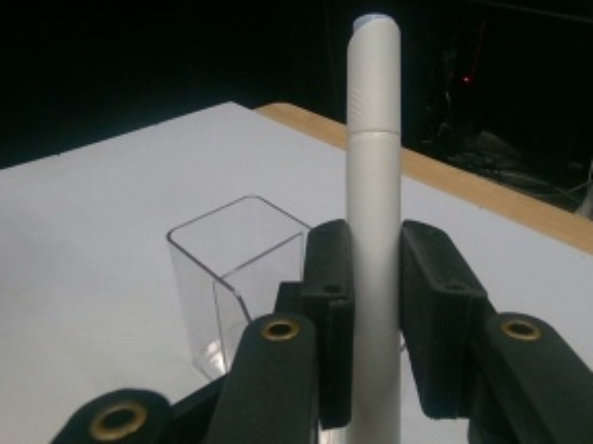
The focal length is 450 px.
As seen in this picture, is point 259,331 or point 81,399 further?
point 81,399

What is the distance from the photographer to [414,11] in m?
1.58

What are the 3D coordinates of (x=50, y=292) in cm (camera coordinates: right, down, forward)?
(-18.3, 5.3, 34.4)

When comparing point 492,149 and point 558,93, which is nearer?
point 558,93

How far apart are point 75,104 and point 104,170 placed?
337 mm

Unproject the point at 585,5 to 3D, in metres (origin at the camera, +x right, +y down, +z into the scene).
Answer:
(0.988, -0.742, 1.472)

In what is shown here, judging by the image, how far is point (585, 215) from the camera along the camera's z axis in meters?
1.55

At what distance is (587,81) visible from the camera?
154.0 centimetres

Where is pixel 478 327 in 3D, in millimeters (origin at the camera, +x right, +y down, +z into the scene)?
(29, 17, 68)

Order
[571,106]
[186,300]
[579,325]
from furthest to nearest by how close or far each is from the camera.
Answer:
1. [571,106]
2. [579,325]
3. [186,300]

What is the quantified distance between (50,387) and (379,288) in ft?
0.86

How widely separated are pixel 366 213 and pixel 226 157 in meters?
0.46

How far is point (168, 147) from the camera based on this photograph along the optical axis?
554mm

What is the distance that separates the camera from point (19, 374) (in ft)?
0.93

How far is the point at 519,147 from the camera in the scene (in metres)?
1.87

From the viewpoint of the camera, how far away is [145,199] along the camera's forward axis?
45.5cm

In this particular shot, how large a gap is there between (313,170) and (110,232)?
0.22 metres

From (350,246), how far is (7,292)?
0.34m

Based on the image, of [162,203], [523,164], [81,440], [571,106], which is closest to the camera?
[81,440]

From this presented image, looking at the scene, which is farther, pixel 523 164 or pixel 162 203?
pixel 523 164

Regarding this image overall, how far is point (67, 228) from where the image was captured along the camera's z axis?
412 mm

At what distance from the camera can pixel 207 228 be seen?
0.836ft

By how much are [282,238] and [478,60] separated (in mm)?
2025
